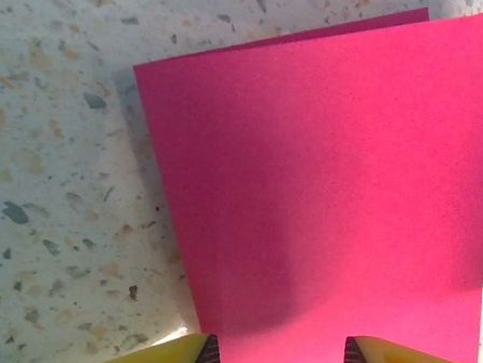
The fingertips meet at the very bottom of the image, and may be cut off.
**Question:** Which horizontal and vertical shift centers the end effector on the paper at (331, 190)? (in centimetres)
**Answer:** The move is 1.2 centimetres to the right and 2.8 centimetres up.

**Question:** How far into the scene is the paper, counting from the camera? (in centimetres)
**Answer:** The paper sits about 10.3 centimetres away.

